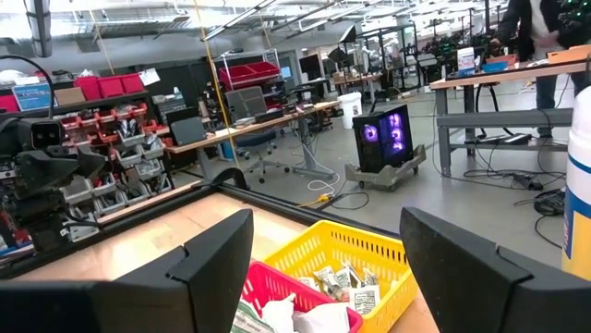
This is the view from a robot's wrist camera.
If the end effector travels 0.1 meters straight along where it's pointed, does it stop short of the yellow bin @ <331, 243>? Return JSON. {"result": true}
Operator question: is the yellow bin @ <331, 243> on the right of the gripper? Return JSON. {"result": true}
